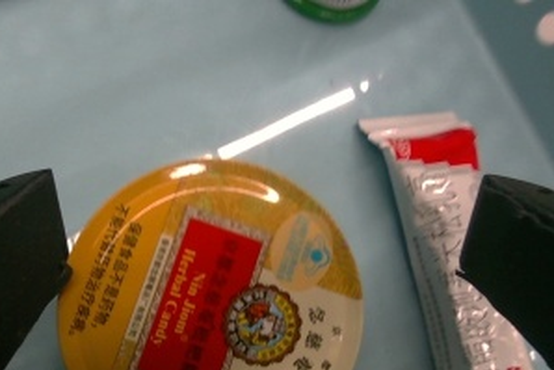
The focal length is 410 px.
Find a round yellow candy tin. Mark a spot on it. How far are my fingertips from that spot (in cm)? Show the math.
Where the fingertips would meet: pixel (253, 205), depth ≈ 10.8 cm
Round yellow candy tin: pixel (211, 302), depth ≈ 9.2 cm
Forward = object depth - fingertip depth = 9.2 - 10.8 = -1.6 cm
Right of the fingertips ≈ -1.0 cm
Down from the fingertips ≈ 2.3 cm
Distance = √(forward² + right² + down²) = √((-1.6)² + (-1.0)² + 2.3²) = 3.0 cm
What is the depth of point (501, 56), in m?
0.14
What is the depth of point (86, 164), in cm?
11.8
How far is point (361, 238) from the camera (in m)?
0.12
